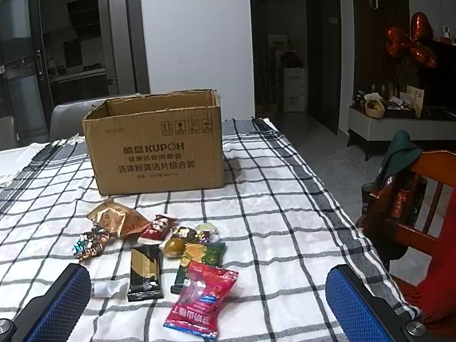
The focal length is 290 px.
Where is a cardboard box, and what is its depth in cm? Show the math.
Position in the image: (148, 144)
Edges: (87, 148), (221, 137)
Apparent span = √((221 - 87)² + (148 - 137)²) = 134 px
Physical span ≈ 23.2 cm
Distance from the camera = focal length × physical span / apparent span = 290 × 23.2 / 134 = 50.2 cm
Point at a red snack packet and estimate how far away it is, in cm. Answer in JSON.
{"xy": [194, 312], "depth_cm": 26.4}
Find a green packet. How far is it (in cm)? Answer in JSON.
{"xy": [207, 253], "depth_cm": 34.7}
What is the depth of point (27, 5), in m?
1.335
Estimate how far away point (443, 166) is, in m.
0.436
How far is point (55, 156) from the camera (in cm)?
75.6
